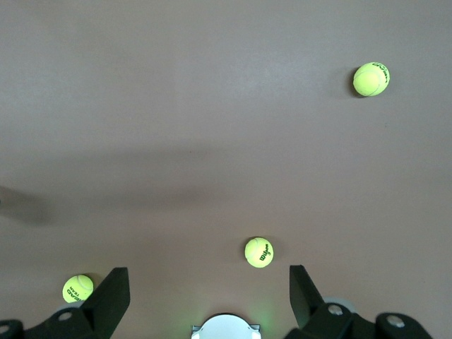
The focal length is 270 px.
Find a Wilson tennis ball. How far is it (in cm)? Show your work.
Location: (371, 79)
Edge pixels: (371, 62), (371, 95)
Span in the image = 95 - 62 = 33 px
Physical span ≈ 6.5 cm
Distance from the camera = focal length × physical span / span in the image = 270 × 6.5 / 33 = 53.2 cm
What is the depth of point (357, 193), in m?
0.66
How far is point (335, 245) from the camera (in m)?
0.69
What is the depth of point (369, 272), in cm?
70.8
